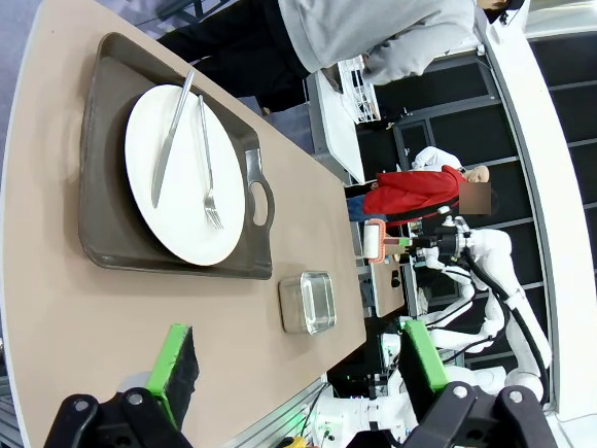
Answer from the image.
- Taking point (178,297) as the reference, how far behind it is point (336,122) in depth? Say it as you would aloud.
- One hundred eight centimetres
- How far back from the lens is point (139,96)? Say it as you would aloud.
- Forty-five centimetres
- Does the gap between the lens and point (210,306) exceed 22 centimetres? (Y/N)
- Y
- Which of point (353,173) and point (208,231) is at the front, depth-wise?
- Point (208,231)
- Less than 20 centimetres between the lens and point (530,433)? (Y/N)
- Y
